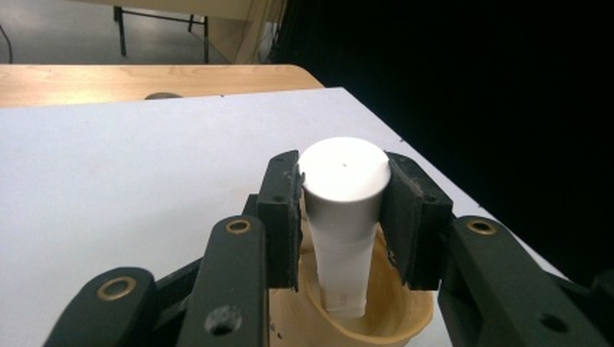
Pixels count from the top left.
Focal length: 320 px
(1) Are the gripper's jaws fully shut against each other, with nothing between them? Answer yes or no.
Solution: No
(2) The white tube near (342,190) from the tan soft-walled pot near (409,318), distance (inches)? No need to be exact. Answer in a sentence.
Solution: The distance separating the white tube near (342,190) and the tan soft-walled pot near (409,318) is roughly 3 inches.
(3) Give me the range from the camera to the tan soft-walled pot near (409,318). [inches] No need to be exact. Answer in a sentence.
Solution: Measured from the camera, the tan soft-walled pot near (409,318) is 6 inches away.
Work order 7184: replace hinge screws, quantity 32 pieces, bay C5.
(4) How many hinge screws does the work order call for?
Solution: 32 pieces
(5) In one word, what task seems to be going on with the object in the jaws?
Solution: Placing
(6) how far away is the white tube near (342,190) from the camera in this shot
[inches] No need to be exact. Answer in a sentence.
Solution: The white tube near (342,190) has a depth from the camera of 4 inches.
(7) How much distance separates the camera from pixel (290,204) (inches)? No need to be exact. Answer in a sentence.
Solution: The photo places pixel (290,204) at a depth of 3 inches.
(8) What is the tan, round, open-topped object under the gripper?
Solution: A cup or pot
